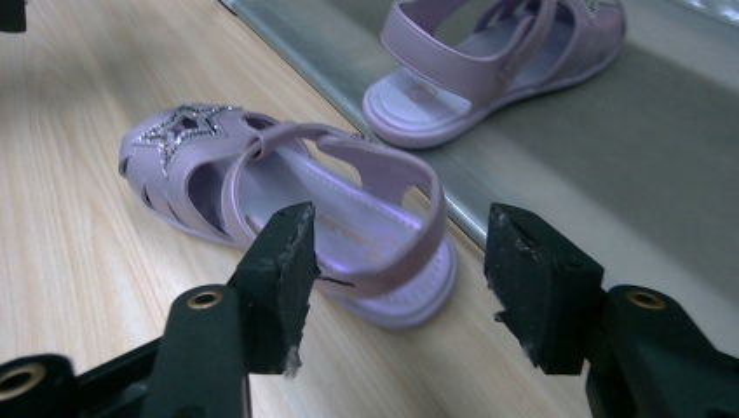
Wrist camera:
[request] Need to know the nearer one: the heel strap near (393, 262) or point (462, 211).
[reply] The heel strap near (393, 262)
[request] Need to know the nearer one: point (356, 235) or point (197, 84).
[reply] Point (356, 235)
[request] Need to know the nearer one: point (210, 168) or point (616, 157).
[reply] Point (210, 168)
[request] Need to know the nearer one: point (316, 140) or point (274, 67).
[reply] Point (316, 140)
